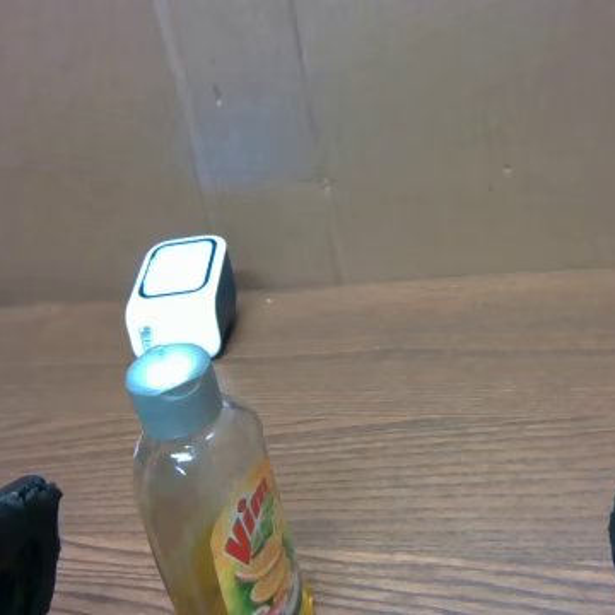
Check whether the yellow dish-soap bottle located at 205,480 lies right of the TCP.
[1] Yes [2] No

2

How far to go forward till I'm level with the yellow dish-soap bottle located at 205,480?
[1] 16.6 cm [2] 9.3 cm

2

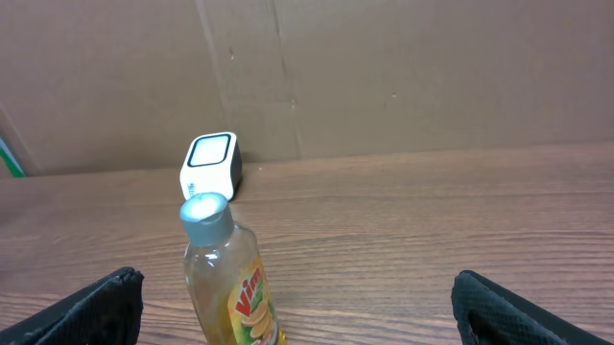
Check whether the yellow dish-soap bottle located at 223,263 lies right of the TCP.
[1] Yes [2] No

2

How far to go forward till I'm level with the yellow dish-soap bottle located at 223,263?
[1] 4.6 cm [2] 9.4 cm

2

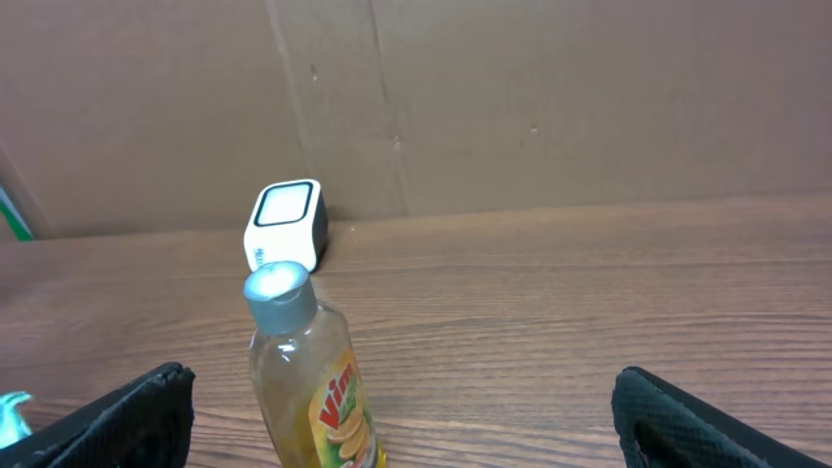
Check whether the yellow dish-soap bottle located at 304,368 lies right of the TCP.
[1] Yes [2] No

2

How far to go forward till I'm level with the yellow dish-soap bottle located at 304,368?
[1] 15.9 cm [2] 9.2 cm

2

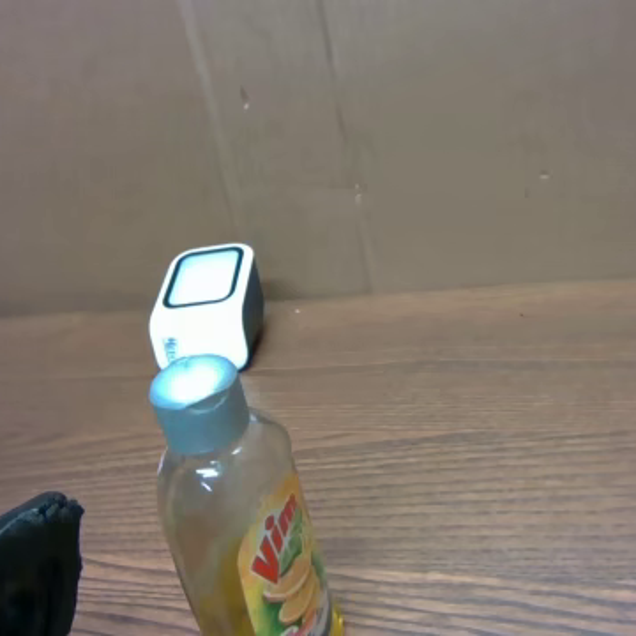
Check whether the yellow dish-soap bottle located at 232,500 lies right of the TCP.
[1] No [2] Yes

1

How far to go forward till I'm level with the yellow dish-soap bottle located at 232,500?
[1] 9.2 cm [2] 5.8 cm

1

